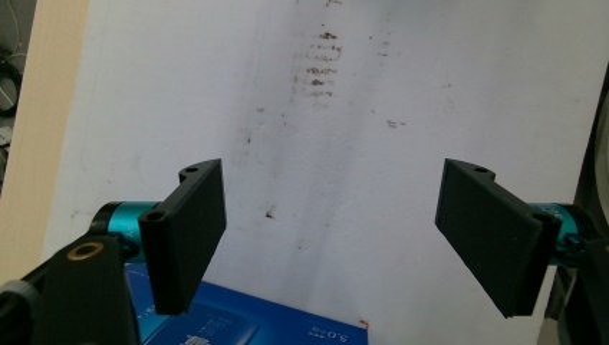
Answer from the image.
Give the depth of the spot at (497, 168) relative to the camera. 27.2 cm
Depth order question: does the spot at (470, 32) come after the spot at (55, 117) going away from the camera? no
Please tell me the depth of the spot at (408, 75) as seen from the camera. 28.4 cm
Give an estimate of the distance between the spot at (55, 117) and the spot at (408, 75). 39.2 cm
